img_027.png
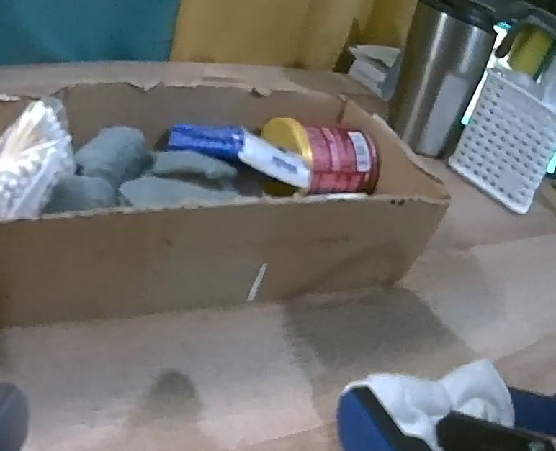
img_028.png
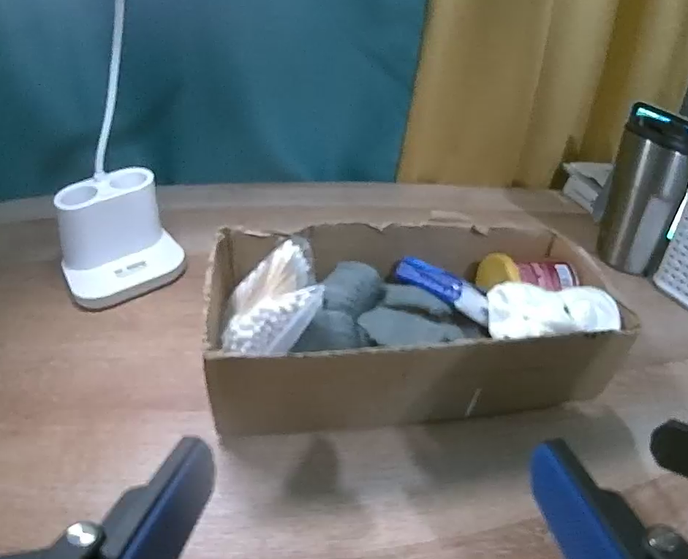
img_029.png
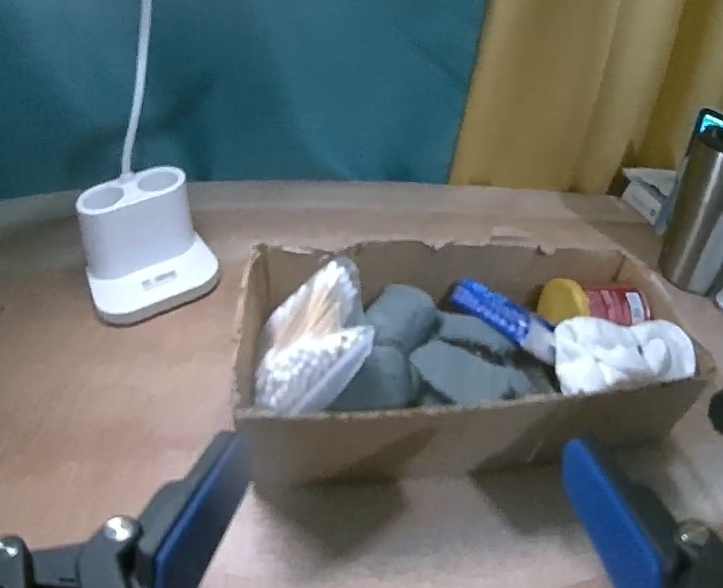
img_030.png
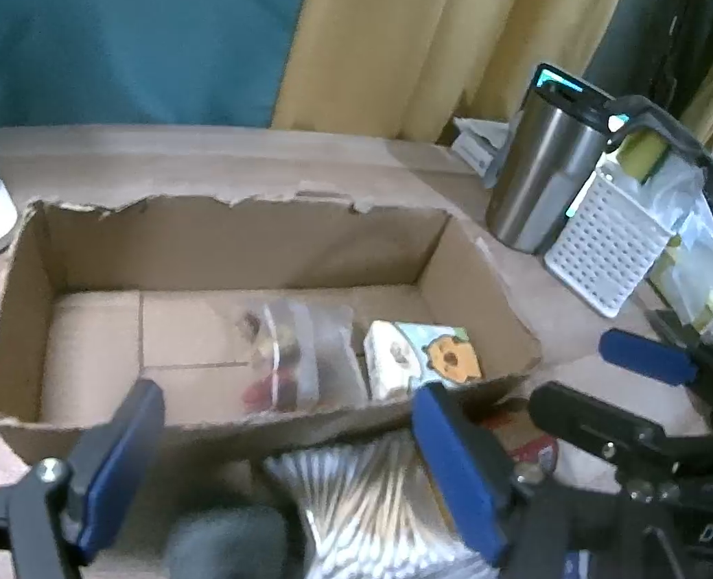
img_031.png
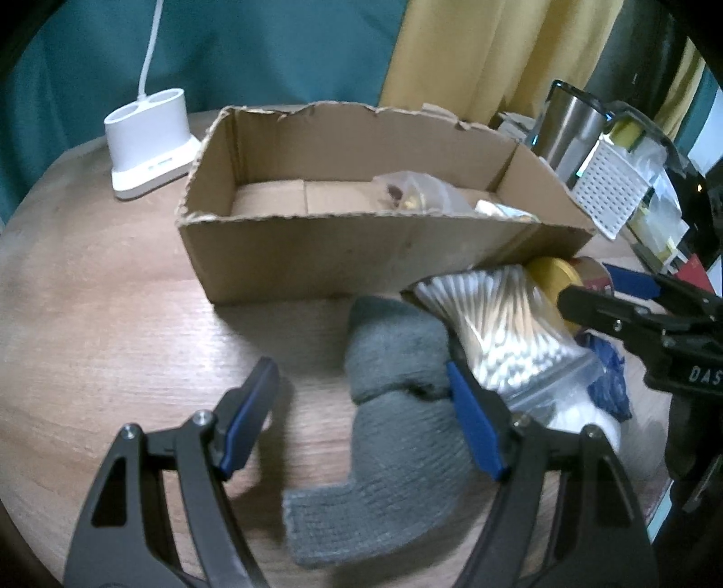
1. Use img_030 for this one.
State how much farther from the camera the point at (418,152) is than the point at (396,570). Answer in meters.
0.380 metres
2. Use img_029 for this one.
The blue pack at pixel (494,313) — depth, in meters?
0.238 metres
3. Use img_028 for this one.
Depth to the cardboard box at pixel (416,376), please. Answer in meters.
0.217 metres
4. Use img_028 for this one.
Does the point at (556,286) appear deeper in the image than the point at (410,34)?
No
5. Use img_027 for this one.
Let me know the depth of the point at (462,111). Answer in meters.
0.416 metres
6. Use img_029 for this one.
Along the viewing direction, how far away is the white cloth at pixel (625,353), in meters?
0.205 metres
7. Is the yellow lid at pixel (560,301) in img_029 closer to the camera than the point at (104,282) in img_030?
No
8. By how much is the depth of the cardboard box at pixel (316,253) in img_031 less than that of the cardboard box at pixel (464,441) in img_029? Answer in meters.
0.070 metres
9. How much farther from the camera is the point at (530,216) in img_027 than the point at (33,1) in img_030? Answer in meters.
0.197 metres
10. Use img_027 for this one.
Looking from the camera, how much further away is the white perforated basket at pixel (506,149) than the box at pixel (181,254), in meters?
0.218 metres
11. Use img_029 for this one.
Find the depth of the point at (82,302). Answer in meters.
0.307 metres
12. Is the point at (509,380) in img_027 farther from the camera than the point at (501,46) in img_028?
No
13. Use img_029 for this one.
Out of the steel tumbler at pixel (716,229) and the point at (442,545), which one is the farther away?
The steel tumbler at pixel (716,229)
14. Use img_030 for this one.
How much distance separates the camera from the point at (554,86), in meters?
0.326 metres
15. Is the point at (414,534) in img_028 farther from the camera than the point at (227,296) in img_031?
Yes
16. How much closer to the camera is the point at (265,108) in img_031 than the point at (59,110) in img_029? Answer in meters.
0.054 metres
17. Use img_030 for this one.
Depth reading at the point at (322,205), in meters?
0.235 metres
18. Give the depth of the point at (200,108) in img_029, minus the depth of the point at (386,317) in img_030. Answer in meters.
0.141 metres
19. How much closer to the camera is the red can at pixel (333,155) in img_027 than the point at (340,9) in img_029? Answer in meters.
0.098 metres
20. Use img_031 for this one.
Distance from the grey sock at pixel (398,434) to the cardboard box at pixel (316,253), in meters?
0.079 metres
